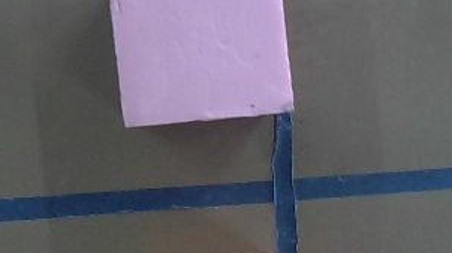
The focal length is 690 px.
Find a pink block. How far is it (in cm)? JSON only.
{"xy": [196, 17], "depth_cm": 24.9}
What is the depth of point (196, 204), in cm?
30.6
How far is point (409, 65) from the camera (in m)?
0.319
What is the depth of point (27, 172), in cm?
29.9
